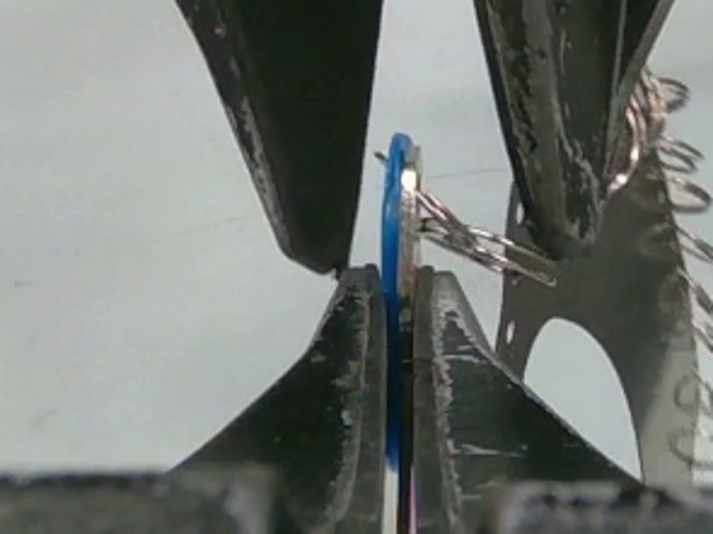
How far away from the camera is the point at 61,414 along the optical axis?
22.91 inches

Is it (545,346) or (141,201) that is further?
(141,201)

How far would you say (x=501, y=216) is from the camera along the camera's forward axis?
0.497 m

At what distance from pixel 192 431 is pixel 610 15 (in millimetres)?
420

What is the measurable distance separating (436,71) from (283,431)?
1.537 feet

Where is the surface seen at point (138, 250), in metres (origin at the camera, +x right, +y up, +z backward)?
(-0.121, 0.011, -0.594)

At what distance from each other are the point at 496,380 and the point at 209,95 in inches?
20.78

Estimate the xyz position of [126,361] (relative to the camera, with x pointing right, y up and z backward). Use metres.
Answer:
(-0.122, -0.049, -0.572)

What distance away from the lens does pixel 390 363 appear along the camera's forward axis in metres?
0.113

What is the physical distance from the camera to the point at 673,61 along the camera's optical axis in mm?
481

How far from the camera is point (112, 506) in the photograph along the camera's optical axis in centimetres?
3.5

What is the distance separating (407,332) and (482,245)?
0.372 meters

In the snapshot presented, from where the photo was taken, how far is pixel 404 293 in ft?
0.431

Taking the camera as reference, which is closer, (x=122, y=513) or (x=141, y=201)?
(x=122, y=513)

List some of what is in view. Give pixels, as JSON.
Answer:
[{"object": "blue key tag", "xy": [395, 216]}]

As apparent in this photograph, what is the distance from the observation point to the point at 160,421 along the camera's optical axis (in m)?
0.550

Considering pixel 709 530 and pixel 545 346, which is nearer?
pixel 709 530

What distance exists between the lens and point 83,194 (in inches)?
24.74
